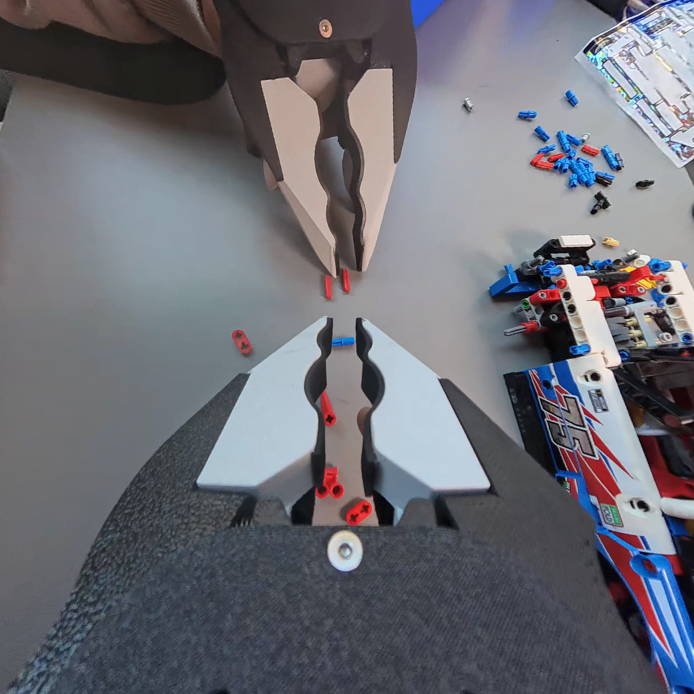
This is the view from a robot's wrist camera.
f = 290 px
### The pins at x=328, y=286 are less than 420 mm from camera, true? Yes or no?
yes

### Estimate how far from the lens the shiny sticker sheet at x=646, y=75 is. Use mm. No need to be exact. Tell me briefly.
299 mm or so.

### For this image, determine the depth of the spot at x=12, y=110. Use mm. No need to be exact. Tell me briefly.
About 193 mm.

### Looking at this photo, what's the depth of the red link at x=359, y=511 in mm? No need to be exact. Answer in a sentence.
The red link at x=359, y=511 sits about 158 mm away.

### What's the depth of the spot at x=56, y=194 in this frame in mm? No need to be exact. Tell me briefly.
Roughly 183 mm from the viewpoint.

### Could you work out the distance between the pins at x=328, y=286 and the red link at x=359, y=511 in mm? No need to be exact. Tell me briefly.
Around 134 mm, point to point.

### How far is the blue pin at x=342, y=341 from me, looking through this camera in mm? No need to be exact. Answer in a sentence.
Its depth is about 182 mm.

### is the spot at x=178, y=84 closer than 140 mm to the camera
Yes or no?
no

